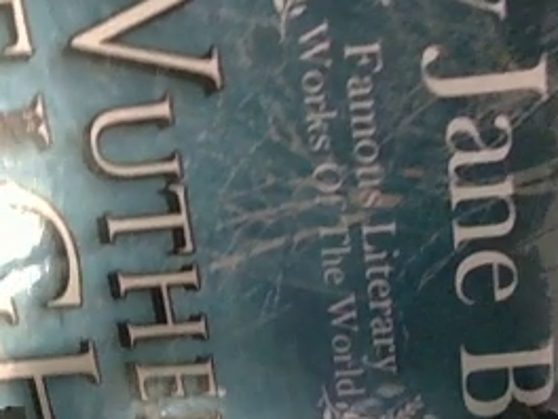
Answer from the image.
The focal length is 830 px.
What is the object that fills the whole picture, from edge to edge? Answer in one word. Book
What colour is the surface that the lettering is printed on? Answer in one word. Teal
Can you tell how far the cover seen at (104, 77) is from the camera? about 8.4 cm
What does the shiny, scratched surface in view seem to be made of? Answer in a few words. Glossy printed card
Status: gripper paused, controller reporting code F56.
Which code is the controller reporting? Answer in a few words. Code F56
